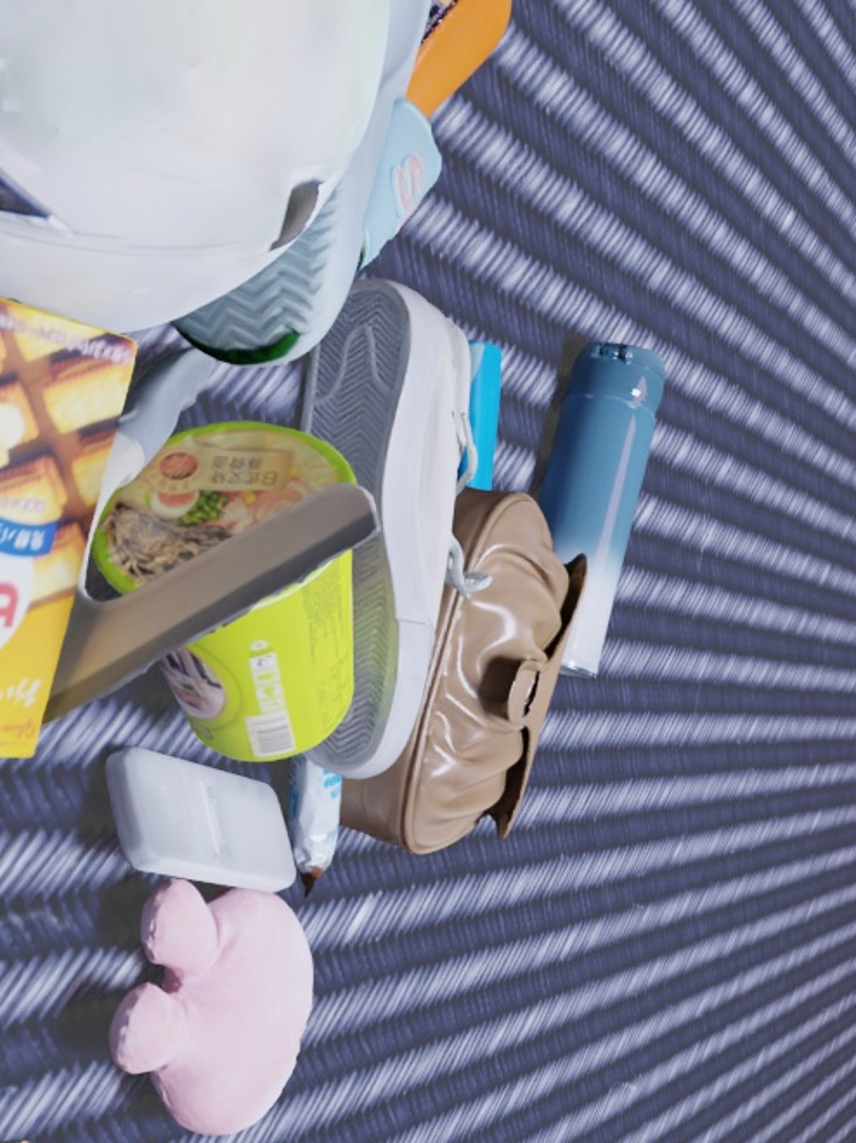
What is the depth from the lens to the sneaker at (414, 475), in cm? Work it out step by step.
Opposite edges: (383, 279), (383, 771)
Real span parallel to the image plane ≈ 24.6 cm
Apparent span = 771 - 279 = 492 px
Focal length ≈ 1590 px
Distance = focal length · real span / apparent span = 1590 · 24.6 / 492 = 79.5 cm
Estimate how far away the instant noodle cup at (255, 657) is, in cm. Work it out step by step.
Opposite edges: (225, 421), (227, 758)
Real span parallel to the image plane ≈ 14.7 cm
Apparent span = √((227 - 225)² + (758 - 421)²) = 337 px
Distance = focal length · real span / apparent span = 1590 · 14.7 / 337 = 69.4 cm
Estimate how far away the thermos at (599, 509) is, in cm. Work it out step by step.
Opposite edges: (633, 345), (561, 668)
Real span parallel to the image plane ≈ 21.6 cm
Apparent span = √((633 - 561)² + (668 - 345)²) = 331 px
Distance = focal length · real span / apparent span = 1590 · 21.6 / 331 = 103.8 cm
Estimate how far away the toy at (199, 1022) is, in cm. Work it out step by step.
Opposite edges: (191, 882), (192, 1132)
Real span parallel to the image plane ≈ 12.0 cm
Apparent span = √((192 - 191)² + (1132 - 882)²) = 250 px
Distance = focal length · real span / apparent span = 1590 · 12.0 / 250 = 76.3 cm
